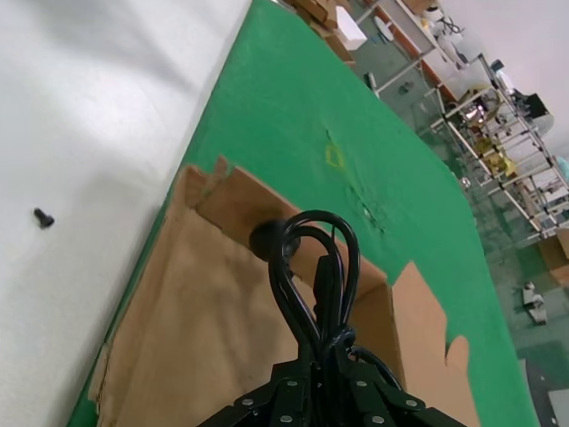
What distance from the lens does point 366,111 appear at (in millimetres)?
659

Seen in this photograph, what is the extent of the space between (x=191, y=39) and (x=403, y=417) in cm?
42.4

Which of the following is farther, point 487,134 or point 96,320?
point 487,134

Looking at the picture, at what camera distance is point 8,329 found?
192 millimetres

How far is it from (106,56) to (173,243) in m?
0.177

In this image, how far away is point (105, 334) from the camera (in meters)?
0.220

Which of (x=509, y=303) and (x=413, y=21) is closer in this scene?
(x=413, y=21)

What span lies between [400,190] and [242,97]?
0.299 metres

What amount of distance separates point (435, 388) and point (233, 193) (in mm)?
302

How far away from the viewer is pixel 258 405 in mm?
105

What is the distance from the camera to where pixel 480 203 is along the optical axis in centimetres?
383.5

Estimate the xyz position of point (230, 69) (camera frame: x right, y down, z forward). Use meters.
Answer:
(-0.060, -0.159, 0.431)

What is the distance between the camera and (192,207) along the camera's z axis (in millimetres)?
291

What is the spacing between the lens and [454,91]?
474.5 centimetres

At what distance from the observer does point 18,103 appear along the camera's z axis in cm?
25.3

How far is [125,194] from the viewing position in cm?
27.3

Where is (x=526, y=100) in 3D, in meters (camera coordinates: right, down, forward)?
(2.384, -1.115, 3.723)

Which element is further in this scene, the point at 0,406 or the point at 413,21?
the point at 413,21

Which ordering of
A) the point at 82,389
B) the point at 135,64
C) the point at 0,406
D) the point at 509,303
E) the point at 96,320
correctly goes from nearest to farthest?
1. the point at 0,406
2. the point at 82,389
3. the point at 96,320
4. the point at 135,64
5. the point at 509,303

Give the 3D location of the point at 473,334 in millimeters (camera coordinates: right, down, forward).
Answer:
(267, 171, 534)

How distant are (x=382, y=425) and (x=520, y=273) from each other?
4194 millimetres

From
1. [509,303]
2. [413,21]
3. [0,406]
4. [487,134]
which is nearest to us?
[0,406]

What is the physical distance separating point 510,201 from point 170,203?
5337mm
